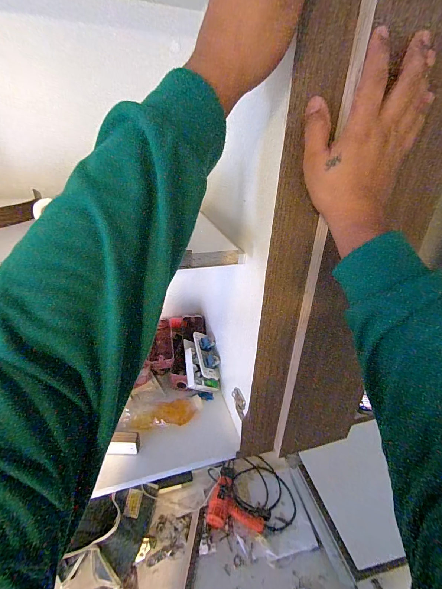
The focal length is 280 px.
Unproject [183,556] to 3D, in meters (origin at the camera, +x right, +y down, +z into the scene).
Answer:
(-0.117, 0.815, 0.875)

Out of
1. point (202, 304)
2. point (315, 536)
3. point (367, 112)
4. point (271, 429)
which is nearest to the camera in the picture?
point (367, 112)

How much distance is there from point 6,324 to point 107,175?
10.9 cm

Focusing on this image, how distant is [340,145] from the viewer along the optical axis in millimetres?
262

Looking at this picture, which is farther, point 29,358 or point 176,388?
point 176,388

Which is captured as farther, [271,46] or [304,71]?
[304,71]

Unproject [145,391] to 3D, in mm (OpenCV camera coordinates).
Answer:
(-172, 222, 641)

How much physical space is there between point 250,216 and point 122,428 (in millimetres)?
452

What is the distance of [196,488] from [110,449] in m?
0.72

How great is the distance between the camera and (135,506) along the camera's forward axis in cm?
92.8

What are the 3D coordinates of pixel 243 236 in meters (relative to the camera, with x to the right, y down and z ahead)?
(0.034, -0.089, 0.432)

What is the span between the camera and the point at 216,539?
2.996ft

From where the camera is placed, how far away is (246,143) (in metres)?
0.38

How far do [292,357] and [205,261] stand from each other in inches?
8.45

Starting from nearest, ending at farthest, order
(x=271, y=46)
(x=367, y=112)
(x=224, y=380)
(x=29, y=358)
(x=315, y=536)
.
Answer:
1. (x=29, y=358)
2. (x=271, y=46)
3. (x=367, y=112)
4. (x=224, y=380)
5. (x=315, y=536)

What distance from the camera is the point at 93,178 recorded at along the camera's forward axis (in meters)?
0.18

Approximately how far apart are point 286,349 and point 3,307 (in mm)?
375

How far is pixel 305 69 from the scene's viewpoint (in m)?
0.27

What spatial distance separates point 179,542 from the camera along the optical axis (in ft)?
2.97

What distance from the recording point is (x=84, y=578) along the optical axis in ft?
2.62

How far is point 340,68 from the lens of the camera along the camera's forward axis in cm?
27.6

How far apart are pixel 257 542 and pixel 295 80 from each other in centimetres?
120.6
